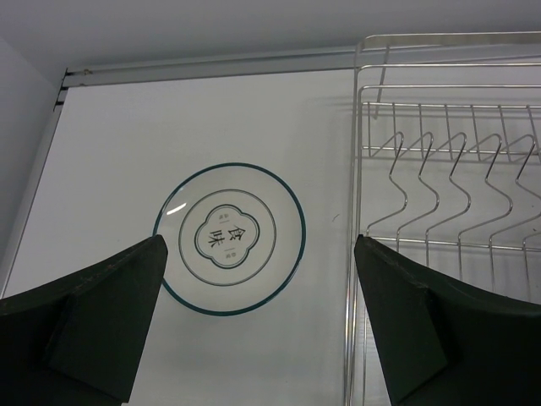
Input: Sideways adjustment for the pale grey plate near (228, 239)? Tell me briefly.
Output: Maybe 0.046 m to the left.
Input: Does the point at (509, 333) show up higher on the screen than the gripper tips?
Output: No.
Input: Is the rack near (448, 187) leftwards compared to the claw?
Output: No.
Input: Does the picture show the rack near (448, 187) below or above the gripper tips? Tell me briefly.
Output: The rack near (448, 187) appears above the gripper tips in the picture.
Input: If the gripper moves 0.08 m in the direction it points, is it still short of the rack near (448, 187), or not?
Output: Yes.
